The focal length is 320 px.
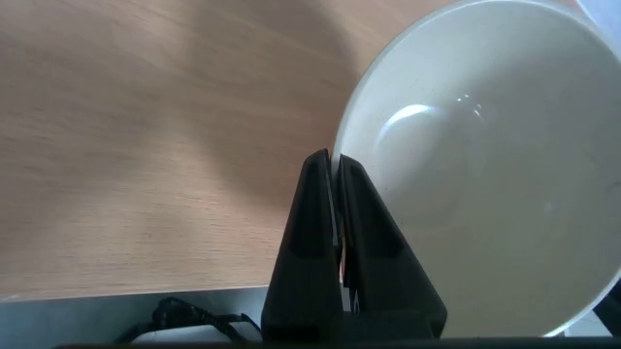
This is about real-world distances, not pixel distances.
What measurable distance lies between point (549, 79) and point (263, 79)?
5.86 inches

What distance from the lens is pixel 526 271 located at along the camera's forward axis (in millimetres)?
155

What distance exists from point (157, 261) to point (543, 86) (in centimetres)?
19.8

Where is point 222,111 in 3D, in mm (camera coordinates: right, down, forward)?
(-48, -36, 170)

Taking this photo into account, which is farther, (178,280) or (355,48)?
(355,48)

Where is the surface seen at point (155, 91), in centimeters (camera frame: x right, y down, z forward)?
(-7.5, -4.2, 15.0)

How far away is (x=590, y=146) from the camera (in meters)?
0.149

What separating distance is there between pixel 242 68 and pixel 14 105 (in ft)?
0.342

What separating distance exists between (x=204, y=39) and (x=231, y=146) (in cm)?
6.1

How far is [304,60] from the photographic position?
21.4cm

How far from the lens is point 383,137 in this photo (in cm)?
16.2

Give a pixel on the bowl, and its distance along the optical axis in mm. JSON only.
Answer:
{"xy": [474, 184], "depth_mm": 173}

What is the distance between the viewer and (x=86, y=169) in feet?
0.418

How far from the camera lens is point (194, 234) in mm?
149

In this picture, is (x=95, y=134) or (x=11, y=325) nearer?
(x=95, y=134)

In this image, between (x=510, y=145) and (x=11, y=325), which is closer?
(x=510, y=145)

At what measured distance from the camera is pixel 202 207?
154 mm

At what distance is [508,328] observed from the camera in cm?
13.8
